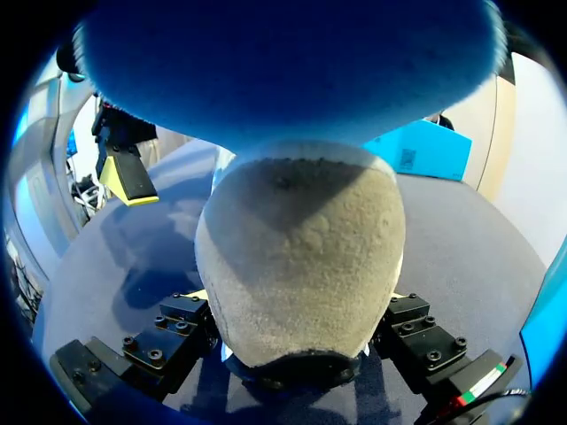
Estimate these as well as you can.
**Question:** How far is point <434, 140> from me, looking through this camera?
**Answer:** It's 33.0 centimeters away.

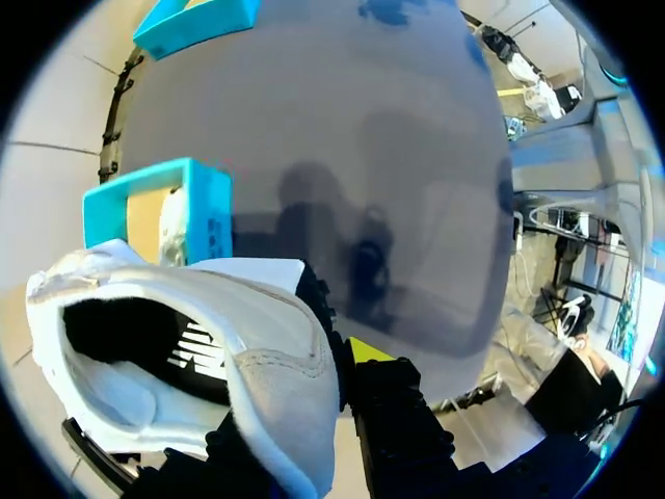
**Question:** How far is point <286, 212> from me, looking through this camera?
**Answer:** It's 37.2 centimeters away.

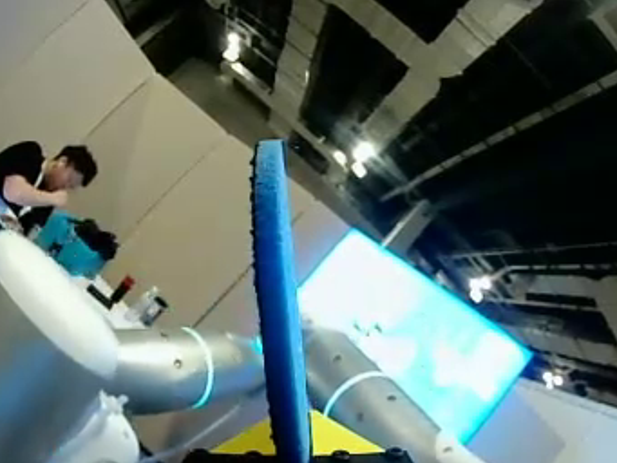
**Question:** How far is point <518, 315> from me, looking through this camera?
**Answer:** It's 684.5 centimeters away.

